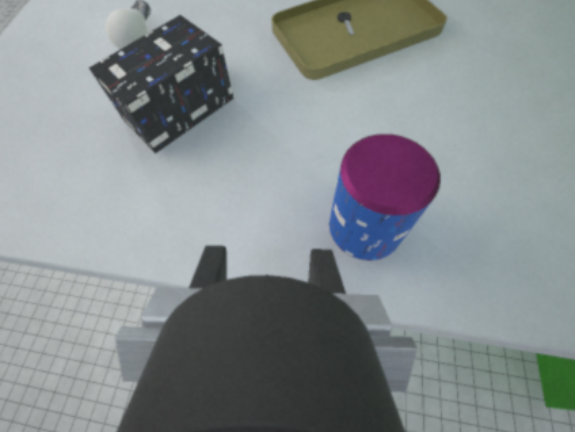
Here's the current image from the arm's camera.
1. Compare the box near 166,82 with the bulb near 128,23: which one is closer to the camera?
The box
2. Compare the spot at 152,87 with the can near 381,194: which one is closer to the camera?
The can near 381,194
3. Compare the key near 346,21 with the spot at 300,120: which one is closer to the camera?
The spot at 300,120
